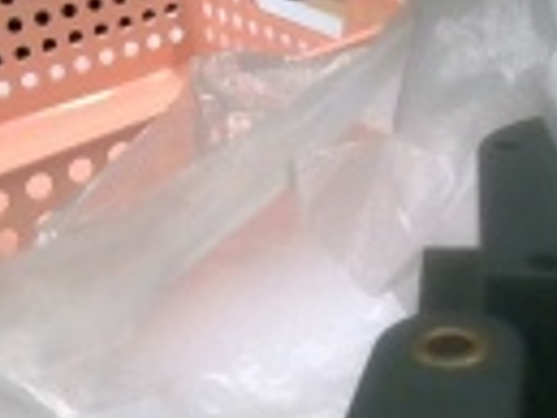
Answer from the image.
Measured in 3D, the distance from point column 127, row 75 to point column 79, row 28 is 3.9 cm.
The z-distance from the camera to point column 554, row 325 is 7.9 cm.
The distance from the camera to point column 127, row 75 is 56.3 cm.
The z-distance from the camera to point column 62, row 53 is 54.0 cm.
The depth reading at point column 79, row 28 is 54.0 cm.
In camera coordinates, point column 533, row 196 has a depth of 9.2 cm.
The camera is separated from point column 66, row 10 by 53.7 cm.
